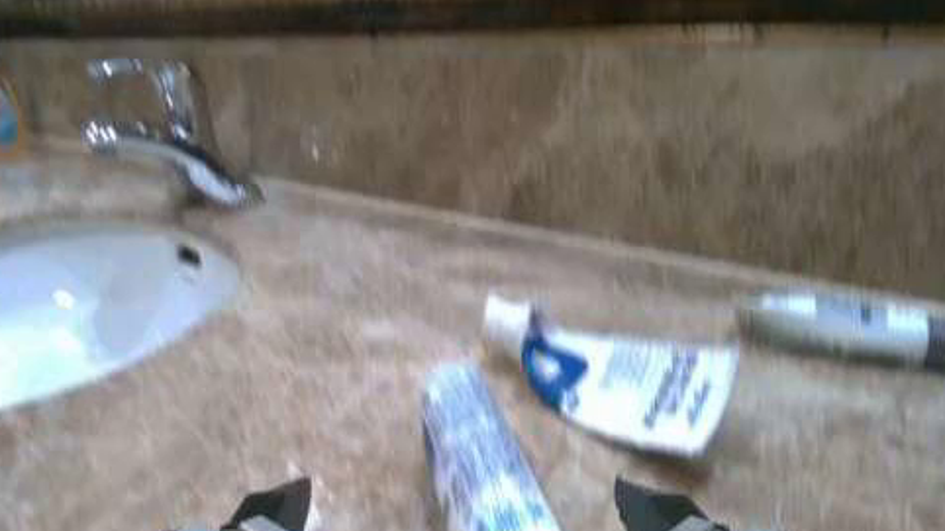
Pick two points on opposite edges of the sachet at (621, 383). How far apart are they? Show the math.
Real size ≈ 11.4 cm
Endpoints: (517, 361), (726, 406)
Size in pixels = √((726 − 517)² + (406 − 361)²) = 214 px
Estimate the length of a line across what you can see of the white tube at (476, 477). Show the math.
Real size ≈ 4.0 cm
Endpoints: (433, 498), (525, 455)
Size in pixels = √((525 − 433)² + (498 − 455)²) = 102 px
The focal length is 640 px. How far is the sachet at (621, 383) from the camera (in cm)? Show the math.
Distance from the camera = focal length × real size / size in pixels = 640 × 11.4 / 214 = 34.1 cm
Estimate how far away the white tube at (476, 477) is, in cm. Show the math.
Distance from the camera = focal length × real size / size in pixels = 640 × 4.0 / 102 = 25.1 cm
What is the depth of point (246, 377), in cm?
40.2
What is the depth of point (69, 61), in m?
1.032
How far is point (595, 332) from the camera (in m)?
0.417
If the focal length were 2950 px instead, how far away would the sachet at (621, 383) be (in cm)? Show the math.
Distance from the camera = focal length × real size / size in pixels = 2950 × 11.4 / 214 = 157.1 cm
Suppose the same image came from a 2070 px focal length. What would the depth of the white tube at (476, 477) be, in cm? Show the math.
Distance from the camera = focal length × real size / size in pixels = 2070 × 4.0 / 102 = 81.2 cm
